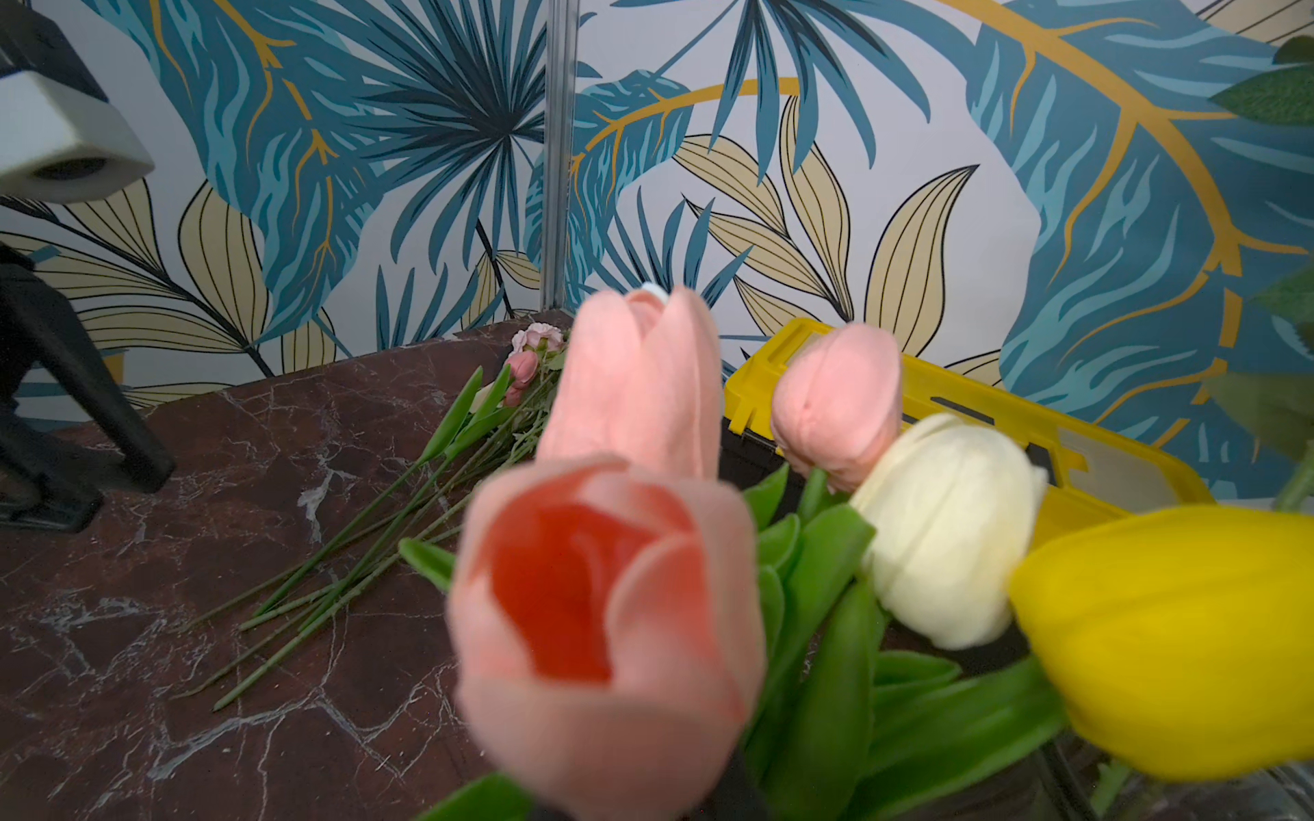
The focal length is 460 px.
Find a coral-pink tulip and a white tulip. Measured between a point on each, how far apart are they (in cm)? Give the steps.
Coral-pink tulip: pixel (632, 349), depth ≈ 7.8 cm
White tulip: pixel (951, 494), depth ≈ 9.4 cm
Difference across the image ≈ 6.9 cm
Depth difference = 9.4 − 7.8 = 1.6 cm
Distance = √(difference across the image² + depth difference²) = √(6.9² + 1.6²) = 7.1 cm
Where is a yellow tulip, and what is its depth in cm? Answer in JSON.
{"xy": [1165, 605], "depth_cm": 6.8}
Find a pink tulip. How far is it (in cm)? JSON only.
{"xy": [837, 403], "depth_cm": 11.2}
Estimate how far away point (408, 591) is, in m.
0.38
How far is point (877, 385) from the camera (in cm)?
11.1
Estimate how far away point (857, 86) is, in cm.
47.0
